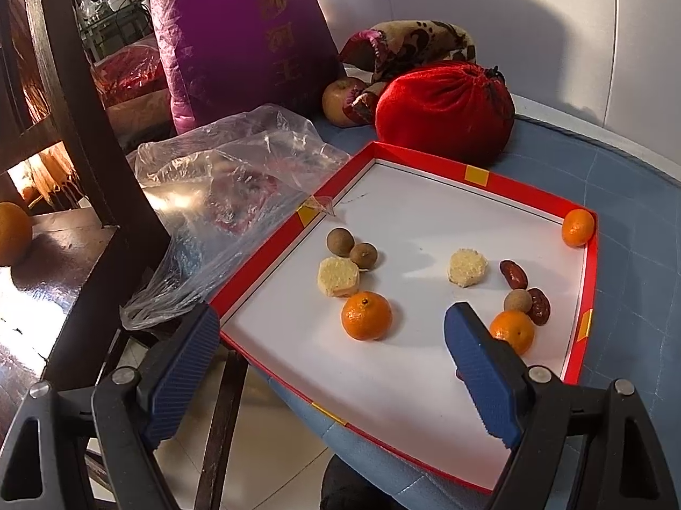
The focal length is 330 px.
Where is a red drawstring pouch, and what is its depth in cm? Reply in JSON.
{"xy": [453, 111], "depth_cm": 32.6}
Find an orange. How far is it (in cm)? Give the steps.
Location: (367, 314)
Opposite edges: (341, 315), (392, 315)
Size in pixels = 392 − 341 = 51 px
Actual size ≈ 3.5 cm
Distance = focal length × actual size ÷ size in pixels = 330 × 3.5 ÷ 51 = 22.6 cm
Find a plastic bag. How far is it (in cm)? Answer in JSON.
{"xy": [223, 183], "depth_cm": 35.8}
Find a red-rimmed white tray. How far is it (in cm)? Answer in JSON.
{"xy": [396, 390], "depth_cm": 19.7}
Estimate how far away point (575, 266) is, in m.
0.235
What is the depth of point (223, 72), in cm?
39.3
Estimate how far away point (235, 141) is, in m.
0.360
